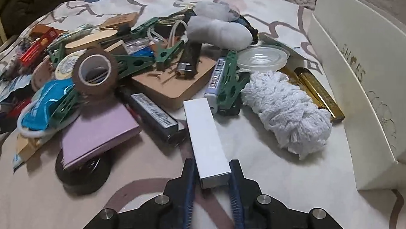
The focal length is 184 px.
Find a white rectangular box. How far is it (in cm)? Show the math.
Pixel: (206, 139)
Endpoints: (192, 146), (219, 139)
Span in pixels = √((219 - 192)² + (146 - 139)²) = 28 px
Physical span ≈ 1.9 cm
Distance from the camera = focal length · physical span / span in pixels = 184 · 1.9 / 28 = 12.5 cm
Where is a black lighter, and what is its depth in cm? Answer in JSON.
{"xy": [154, 117], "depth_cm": 13.5}
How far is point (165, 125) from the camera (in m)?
0.132
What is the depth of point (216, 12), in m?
0.177
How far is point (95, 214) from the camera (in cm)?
9.5
